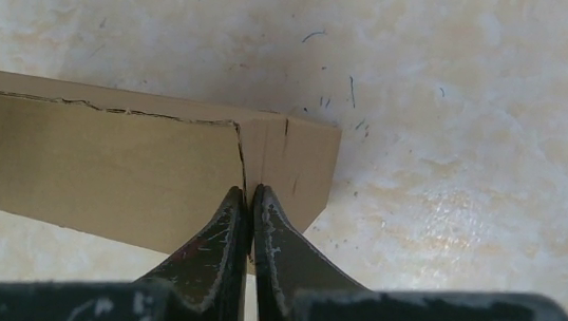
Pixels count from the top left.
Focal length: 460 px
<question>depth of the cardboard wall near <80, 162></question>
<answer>0.185 m</answer>
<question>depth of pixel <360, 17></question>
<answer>0.354 m</answer>
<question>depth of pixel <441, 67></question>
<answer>0.344 m</answer>
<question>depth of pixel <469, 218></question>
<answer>0.345 m</answer>
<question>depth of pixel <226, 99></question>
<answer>0.374 m</answer>
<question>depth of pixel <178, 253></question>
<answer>0.091 m</answer>
